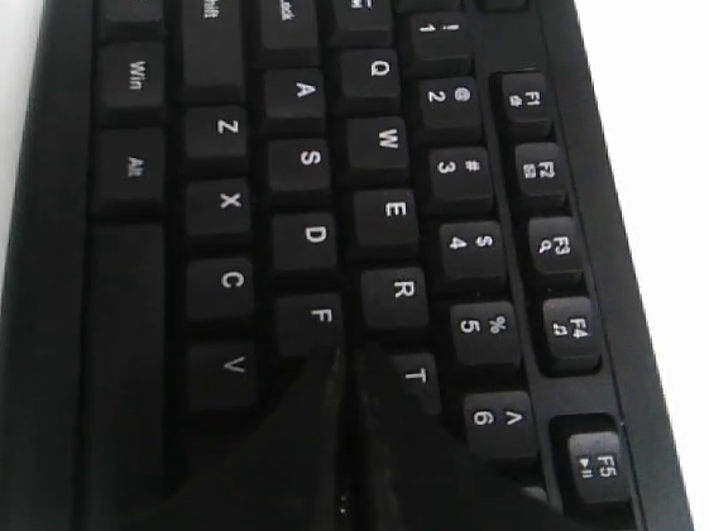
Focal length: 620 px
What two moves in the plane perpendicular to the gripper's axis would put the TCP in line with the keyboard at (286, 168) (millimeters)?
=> left: 14 mm, up: 40 mm
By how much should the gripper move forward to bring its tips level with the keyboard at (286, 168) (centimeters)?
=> 4.2 cm
